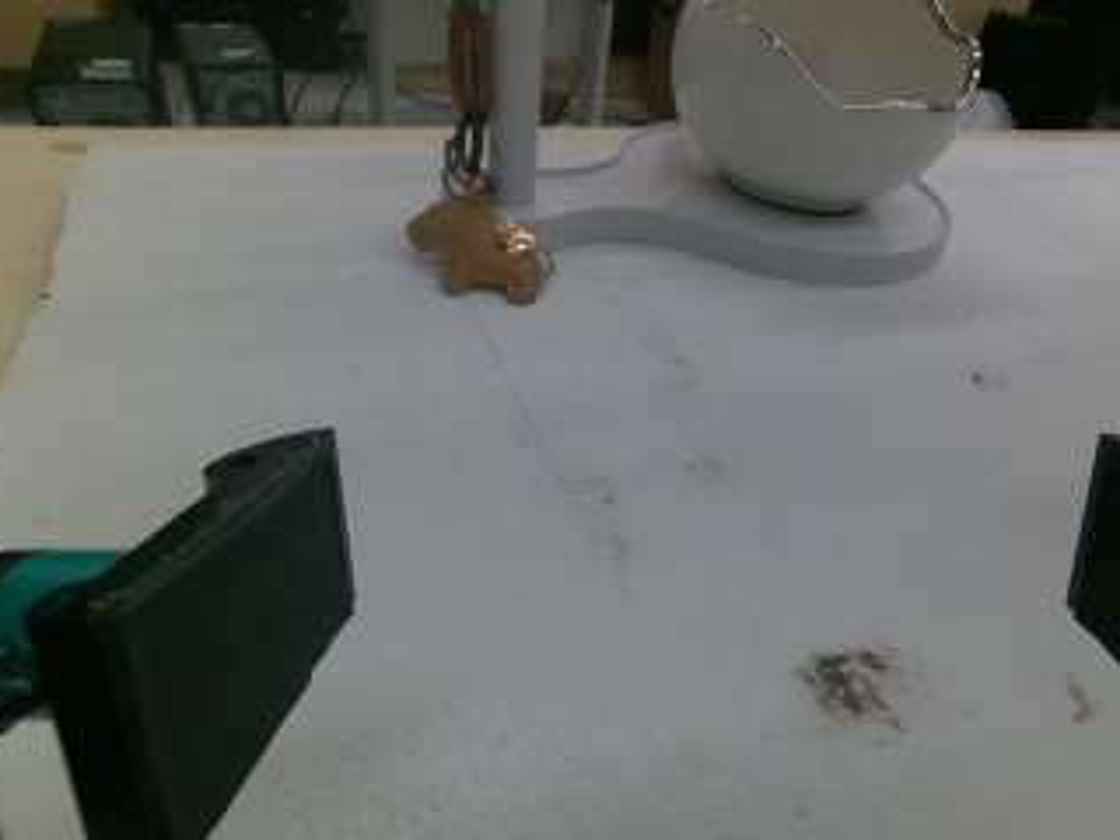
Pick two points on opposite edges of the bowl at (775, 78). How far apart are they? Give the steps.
True span: about 11.9 cm
Edge pixels: (680, 106), (964, 106)
Span in the image = 964 - 680 = 284 px
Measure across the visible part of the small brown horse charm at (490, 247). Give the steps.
True span: about 3.6 cm
Edge pixels: (442, 281), (517, 229)
Span in the image = sqrt((517 - 442)^2 + (281 - 229)^2) = 91 px
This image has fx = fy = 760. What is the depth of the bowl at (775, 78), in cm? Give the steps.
Depth = focal length * true span / span in the image = 760 * 11.9 / 284 = 31.8 cm
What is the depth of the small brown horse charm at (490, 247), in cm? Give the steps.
Depth = focal length * true span / span in the image = 760 * 3.6 / 91 = 30.1 cm
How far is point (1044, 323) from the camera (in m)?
0.33
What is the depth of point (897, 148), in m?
0.32
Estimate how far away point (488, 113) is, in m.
0.29
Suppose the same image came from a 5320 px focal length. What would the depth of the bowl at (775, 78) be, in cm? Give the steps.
Depth = focal length * true span / span in the image = 5320 * 11.9 / 284 = 222.9 cm
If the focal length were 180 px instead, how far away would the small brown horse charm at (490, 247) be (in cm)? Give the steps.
Depth = focal length * true span / span in the image = 180 * 3.6 / 91 = 7.1 cm
